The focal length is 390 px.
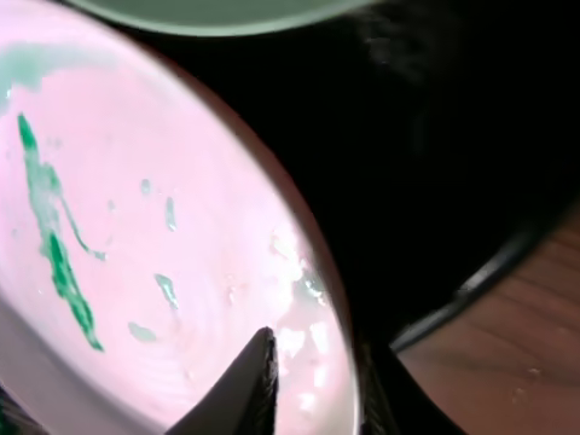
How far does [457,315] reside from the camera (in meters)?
0.119

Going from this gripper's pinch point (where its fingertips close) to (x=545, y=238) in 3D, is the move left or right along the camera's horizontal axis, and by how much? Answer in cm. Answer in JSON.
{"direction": "right", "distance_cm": 6.0}

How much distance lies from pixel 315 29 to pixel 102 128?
71mm

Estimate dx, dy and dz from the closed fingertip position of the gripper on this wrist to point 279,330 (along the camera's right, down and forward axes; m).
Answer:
(-0.008, 0.000, 0.026)

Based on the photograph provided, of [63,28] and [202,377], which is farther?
[202,377]

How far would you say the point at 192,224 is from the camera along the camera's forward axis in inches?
4.82

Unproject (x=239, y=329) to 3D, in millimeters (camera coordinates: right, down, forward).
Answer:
(-17, 37, 131)

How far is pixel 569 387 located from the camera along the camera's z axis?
119mm

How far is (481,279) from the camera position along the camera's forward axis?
0.109 meters

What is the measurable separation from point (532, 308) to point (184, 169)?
4.23 inches

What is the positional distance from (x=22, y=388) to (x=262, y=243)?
6.07 inches

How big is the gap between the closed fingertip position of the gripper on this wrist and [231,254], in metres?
0.041

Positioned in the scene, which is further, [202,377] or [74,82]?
[202,377]

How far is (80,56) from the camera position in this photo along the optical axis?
0.360ft

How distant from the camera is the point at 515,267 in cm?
10.3

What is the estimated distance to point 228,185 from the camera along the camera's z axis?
4.35 inches

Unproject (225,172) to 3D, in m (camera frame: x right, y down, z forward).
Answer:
(-0.018, -0.012, 0.109)

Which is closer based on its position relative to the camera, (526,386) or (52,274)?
(526,386)

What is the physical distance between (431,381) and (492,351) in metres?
0.028

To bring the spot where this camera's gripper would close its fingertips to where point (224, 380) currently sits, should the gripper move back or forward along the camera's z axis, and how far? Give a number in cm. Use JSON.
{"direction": "back", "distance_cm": 2.3}

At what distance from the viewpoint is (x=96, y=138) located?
0.122 meters

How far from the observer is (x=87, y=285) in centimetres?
16.0

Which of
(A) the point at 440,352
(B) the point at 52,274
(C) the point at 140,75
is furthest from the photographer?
(B) the point at 52,274

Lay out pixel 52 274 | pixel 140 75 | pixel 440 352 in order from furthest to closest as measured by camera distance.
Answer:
pixel 52 274
pixel 440 352
pixel 140 75

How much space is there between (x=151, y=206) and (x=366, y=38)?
8.1 cm

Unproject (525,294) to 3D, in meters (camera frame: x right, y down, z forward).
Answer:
(0.066, 0.022, 0.107)

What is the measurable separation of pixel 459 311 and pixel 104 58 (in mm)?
125
